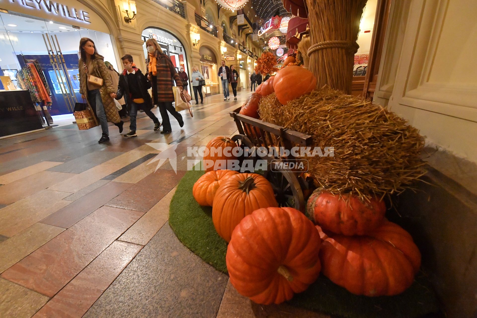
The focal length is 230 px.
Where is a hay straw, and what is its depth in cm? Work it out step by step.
Location: (353, 142)
Endpoints: (262, 98), (419, 177)
Size in the image = sqrt((419 - 262)^2 + (177 - 98)^2) = 176 px
Real size ≈ 74.1 cm
Distance from the camera = focal length * real size / size in the image = 230 * 74.1 / 176 = 96.8 cm
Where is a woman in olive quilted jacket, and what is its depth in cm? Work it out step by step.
Location: (97, 91)
Endpoints: (83, 37), (108, 139)
Size in the image = sqrt((108 - 83)^2 + (139 - 37)^2) = 105 px
Real size ≈ 151.7 cm
Distance from the camera = focal length * real size / size in the image = 230 * 151.7 / 105 = 332.3 cm
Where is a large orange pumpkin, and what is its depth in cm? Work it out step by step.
Location: (371, 260)
Endpoints: (320, 259), (420, 262)
Size in the image = sqrt((420 - 320)^2 + (262 - 259)^2) = 100 px
Real size ≈ 41.5 cm
Distance from the camera = focal length * real size / size in the image = 230 * 41.5 / 100 = 95.5 cm
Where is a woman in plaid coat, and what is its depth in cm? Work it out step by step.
Location: (163, 83)
Endpoints: (152, 38), (172, 130)
Size in the image = sqrt((172 - 152)^2 + (130 - 38)^2) = 94 px
Real size ≈ 146.6 cm
Distance from the camera = focal length * real size / size in the image = 230 * 146.6 / 94 = 358.7 cm
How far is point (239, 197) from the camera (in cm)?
124.5
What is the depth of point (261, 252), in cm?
91.3
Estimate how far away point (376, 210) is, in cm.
95.8
